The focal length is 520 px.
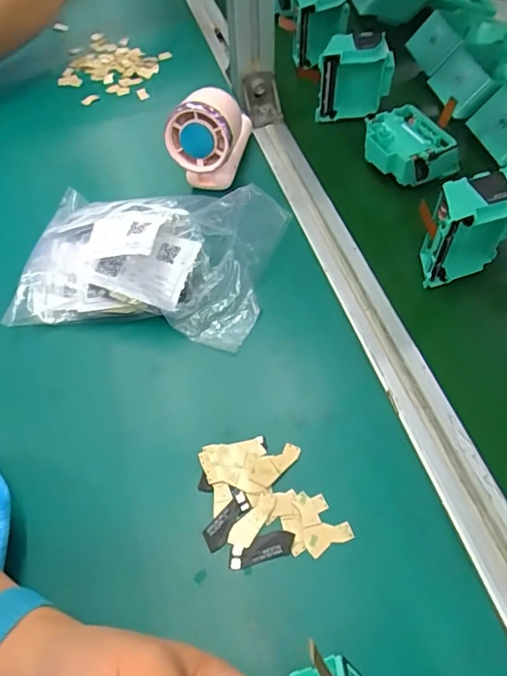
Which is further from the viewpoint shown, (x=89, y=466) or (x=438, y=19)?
(x=438, y=19)

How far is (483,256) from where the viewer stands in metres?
0.436

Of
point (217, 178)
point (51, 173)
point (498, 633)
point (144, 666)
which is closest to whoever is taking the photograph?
point (144, 666)

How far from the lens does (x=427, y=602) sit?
0.285 metres

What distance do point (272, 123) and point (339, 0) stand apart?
18.0 centimetres

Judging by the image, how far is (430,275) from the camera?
1.377 ft

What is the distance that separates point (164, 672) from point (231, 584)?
0.405 feet

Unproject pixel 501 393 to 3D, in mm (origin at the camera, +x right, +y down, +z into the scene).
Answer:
(202, 45, 423)

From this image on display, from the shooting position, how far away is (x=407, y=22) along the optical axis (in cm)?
69.7

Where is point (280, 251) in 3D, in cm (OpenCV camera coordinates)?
(2.2, -7.3, 43.8)

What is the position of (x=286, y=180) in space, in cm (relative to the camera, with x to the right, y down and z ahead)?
(3.3, -15.4, 50.7)

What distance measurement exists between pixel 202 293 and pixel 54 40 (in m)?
0.476

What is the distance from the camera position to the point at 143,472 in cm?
33.8

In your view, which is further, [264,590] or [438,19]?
[438,19]

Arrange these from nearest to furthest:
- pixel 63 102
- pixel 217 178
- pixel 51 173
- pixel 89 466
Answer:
1. pixel 89 466
2. pixel 217 178
3. pixel 51 173
4. pixel 63 102

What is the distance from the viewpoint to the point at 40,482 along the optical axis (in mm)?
336

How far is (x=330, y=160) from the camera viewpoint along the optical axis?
1.906 feet

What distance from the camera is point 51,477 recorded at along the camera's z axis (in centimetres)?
33.9

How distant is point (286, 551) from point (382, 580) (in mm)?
56

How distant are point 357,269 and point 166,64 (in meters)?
0.405

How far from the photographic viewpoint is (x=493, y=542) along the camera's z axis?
305 millimetres

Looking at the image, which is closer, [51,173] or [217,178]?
[217,178]

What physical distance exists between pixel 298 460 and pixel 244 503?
0.145ft
